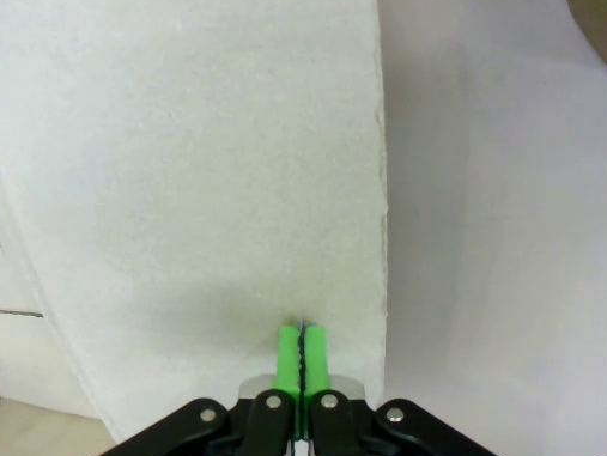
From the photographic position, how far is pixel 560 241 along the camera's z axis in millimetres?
207

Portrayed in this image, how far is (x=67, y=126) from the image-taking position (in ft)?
0.372

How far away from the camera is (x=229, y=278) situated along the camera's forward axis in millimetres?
135

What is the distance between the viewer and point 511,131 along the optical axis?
0.186 meters

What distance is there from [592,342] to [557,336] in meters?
0.031

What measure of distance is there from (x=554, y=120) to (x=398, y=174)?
83 mm

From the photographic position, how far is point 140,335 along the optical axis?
0.148m

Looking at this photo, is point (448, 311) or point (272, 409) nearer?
point (272, 409)

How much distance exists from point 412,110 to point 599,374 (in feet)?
0.754

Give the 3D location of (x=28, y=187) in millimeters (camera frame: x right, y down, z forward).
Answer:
(-90, -14, 123)

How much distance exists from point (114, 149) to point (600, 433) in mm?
396

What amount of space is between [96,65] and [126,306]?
0.270 feet

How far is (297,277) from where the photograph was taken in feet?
0.438

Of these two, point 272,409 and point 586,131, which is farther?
point 586,131

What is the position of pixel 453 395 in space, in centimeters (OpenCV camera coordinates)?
(10.2, 11.1, 26.7)

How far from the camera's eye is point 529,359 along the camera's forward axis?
24.6 cm

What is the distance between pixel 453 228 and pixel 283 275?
0.115 meters

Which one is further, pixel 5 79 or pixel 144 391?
pixel 144 391

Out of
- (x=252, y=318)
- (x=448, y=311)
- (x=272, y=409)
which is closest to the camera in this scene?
(x=272, y=409)

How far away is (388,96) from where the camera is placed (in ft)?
0.614

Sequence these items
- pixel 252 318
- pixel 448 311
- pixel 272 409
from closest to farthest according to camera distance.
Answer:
pixel 272 409 < pixel 252 318 < pixel 448 311

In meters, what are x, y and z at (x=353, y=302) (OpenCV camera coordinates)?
(0.016, 0.024, 0.137)

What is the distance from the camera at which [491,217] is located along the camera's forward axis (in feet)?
0.679
